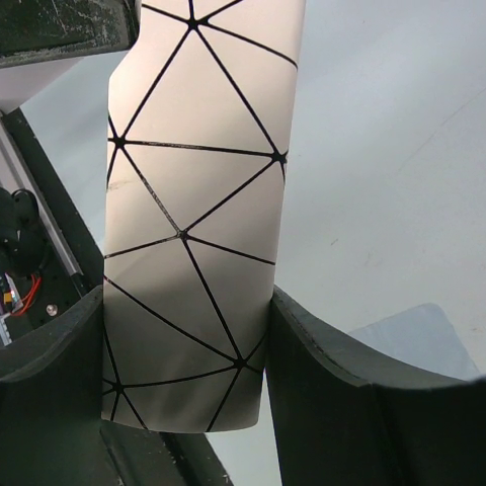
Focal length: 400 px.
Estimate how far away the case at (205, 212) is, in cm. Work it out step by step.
True span ~ 5.3 cm
Edge pixels: (106, 201), (279, 221)
Span in the image = sqrt((279 - 106)**2 + (221 - 201)**2) = 174 px
Distance from the camera = focal length * true span / span in the image = 400 * 5.3 / 174 = 12.2 cm
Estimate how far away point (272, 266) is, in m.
0.124
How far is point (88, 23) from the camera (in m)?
0.116
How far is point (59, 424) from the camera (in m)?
0.083
